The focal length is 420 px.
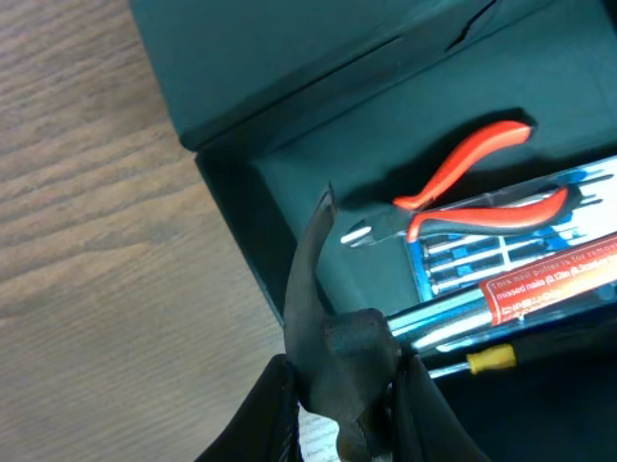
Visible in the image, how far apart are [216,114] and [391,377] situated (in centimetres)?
9.6

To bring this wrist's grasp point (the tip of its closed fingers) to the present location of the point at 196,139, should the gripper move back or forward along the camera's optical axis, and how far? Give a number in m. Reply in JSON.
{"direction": "forward", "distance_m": 0.043}

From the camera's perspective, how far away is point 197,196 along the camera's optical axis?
22.3 centimetres

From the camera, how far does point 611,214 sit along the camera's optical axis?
0.643 ft

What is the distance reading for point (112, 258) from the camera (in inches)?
9.09

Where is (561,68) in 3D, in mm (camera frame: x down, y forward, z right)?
(-82, 196, 127)

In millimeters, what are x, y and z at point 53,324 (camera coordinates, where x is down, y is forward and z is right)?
(50, 238, -136)

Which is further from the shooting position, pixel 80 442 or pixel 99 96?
pixel 80 442

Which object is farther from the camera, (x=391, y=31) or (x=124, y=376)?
(x=124, y=376)

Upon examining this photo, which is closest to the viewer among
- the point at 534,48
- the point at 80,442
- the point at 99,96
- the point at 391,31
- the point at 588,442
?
the point at 391,31

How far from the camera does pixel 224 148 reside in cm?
15.3

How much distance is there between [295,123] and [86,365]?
17.6 cm

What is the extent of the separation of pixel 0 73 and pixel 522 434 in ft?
1.010

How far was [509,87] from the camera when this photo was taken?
20.0cm

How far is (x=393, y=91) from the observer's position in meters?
0.205

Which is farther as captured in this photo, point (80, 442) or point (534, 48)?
point (80, 442)

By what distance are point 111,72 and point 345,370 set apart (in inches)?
7.92

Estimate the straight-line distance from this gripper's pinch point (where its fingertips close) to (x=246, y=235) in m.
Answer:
0.070

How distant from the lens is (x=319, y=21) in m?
0.137

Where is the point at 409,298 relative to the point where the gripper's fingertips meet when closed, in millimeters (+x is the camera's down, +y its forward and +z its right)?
(2, 122, 44)

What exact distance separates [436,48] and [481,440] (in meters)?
0.182

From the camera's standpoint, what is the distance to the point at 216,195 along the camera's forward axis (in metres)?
0.141

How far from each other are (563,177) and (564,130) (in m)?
0.026

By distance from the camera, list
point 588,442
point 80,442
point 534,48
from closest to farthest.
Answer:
point 588,442 < point 534,48 < point 80,442

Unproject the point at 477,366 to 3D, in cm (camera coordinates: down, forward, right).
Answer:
(7.0, 20.5, 8.7)

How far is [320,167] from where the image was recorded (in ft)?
0.701

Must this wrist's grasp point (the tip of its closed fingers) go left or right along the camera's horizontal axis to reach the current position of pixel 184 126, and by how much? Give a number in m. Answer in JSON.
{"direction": "left", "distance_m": 0.048}
